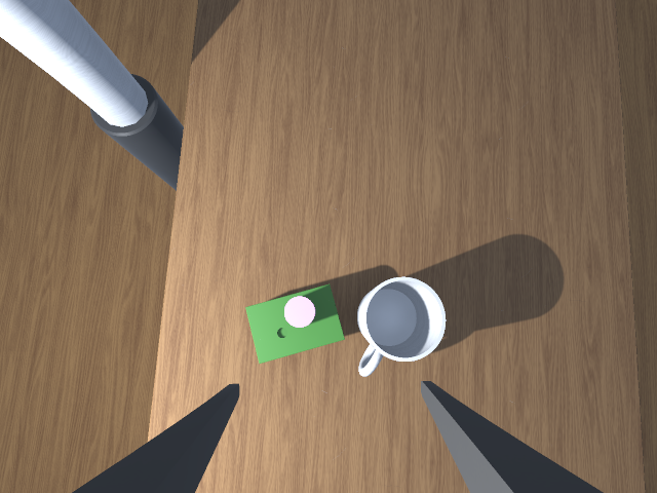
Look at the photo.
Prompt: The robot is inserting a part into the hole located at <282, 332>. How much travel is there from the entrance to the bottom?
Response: About 0.4cm

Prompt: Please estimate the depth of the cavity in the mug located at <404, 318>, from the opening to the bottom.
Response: About 10.2cm

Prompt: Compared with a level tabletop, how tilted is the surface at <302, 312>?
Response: About 0 deg

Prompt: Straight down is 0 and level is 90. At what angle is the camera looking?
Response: About 9 deg

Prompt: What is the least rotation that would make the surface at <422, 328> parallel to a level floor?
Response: About 88 deg

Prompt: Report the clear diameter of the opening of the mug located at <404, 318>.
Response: About 7.8cm

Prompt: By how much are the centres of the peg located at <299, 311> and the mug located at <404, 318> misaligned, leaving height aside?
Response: About 10.8cm

